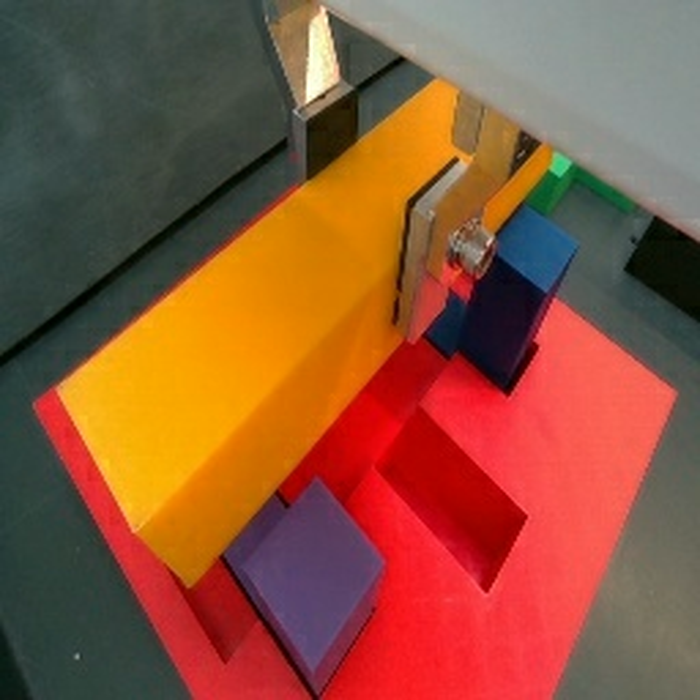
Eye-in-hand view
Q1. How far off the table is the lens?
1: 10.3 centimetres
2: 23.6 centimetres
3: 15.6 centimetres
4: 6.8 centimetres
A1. 2

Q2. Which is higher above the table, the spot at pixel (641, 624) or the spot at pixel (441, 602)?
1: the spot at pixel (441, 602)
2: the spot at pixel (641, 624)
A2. 1

